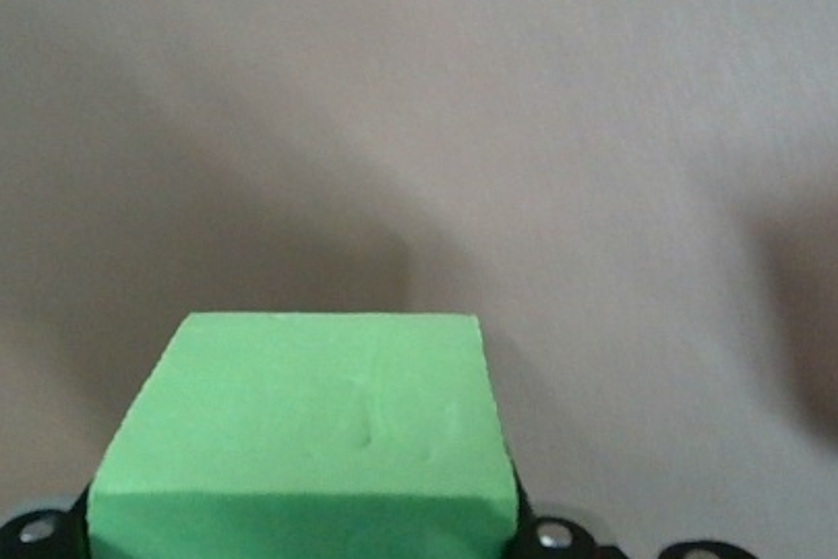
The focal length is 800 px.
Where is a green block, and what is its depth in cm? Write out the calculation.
Pixel: (305, 499)
Endpoints: (92, 489), (514, 489)
Size in pixels = 514 - 92 = 422 px
Actual size ~ 5.6 cm
Distance = focal length * actual size / size in pixels = 800 * 5.6 / 422 = 10.6 cm
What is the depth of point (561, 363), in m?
0.188
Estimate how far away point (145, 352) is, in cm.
19.5
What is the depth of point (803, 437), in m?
0.188
